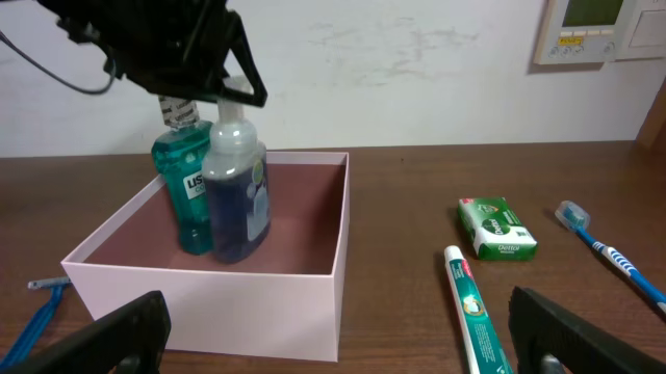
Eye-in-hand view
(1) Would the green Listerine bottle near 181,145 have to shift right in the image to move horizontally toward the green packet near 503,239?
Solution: yes
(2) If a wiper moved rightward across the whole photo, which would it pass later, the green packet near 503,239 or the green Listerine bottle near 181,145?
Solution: the green packet
